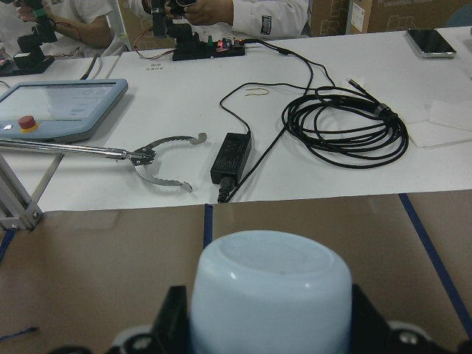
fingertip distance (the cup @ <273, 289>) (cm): 5
